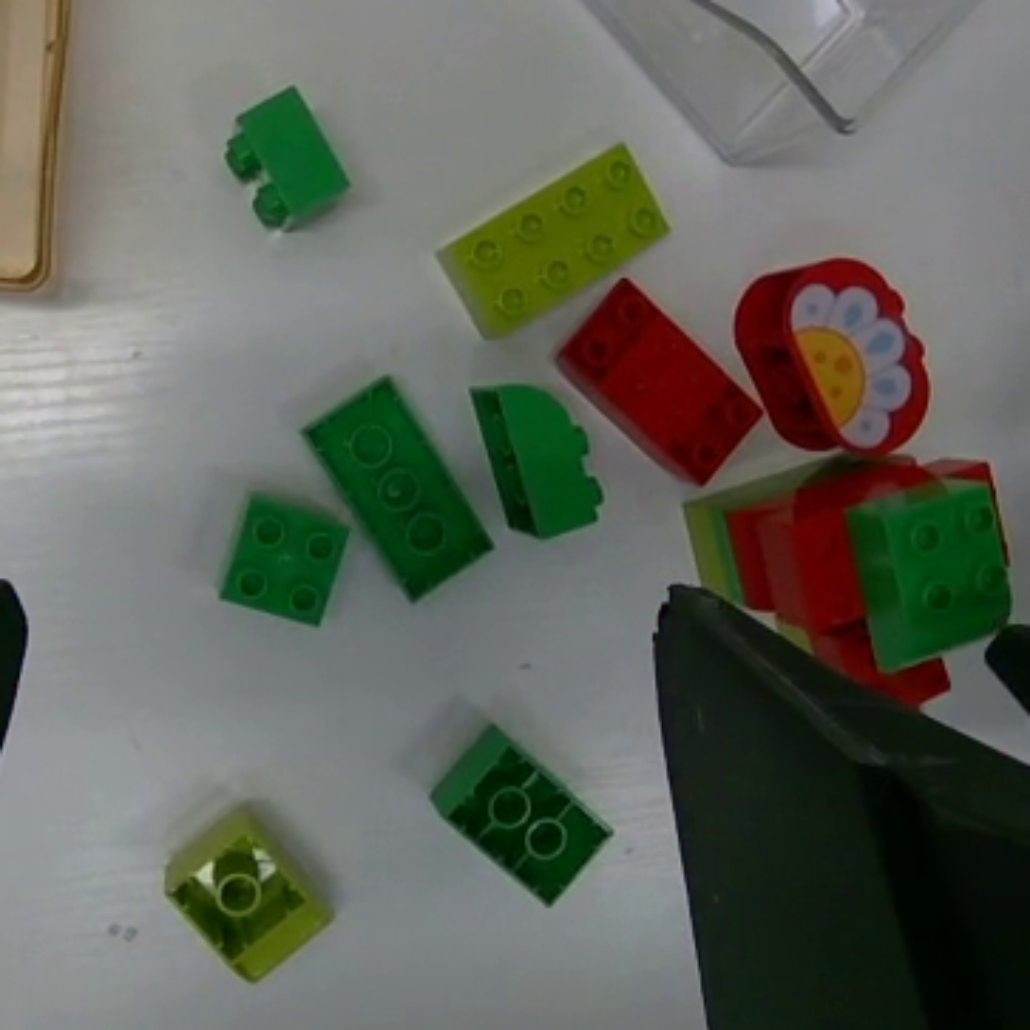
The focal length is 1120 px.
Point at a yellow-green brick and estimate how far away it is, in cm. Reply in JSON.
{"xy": [597, 219], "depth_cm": 33.6}
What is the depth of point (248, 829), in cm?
33.3
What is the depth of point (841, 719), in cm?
9.4
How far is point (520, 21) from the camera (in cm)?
34.6
